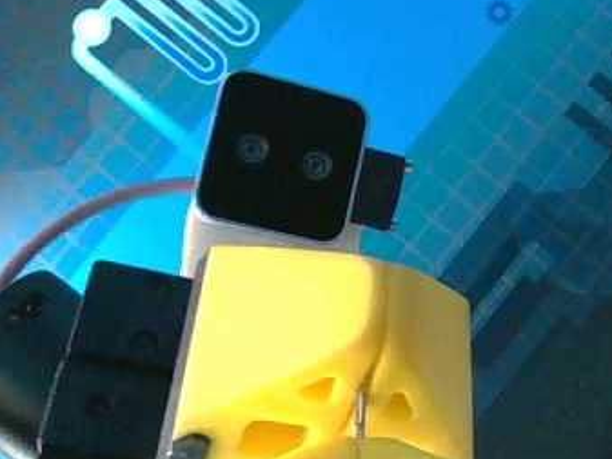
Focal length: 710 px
the key located at [362, 407] to the spot at [331, 127] dist - 11.2 centimeters
less depth (the key located at [362, 407] vs the spot at [453, 146]) - the key located at [362, 407]
estimated depth of the spot at [331, 127] - 20.1 centimeters
lens-to-spot at [246, 2] distance - 77.6 centimeters
camera-nearest of the spot at [522, 307] and the spot at [186, 429] - the spot at [186, 429]
the spot at [64, 2] depth value - 78.3 centimeters
depth to the spot at [253, 400] - 10.5 centimeters
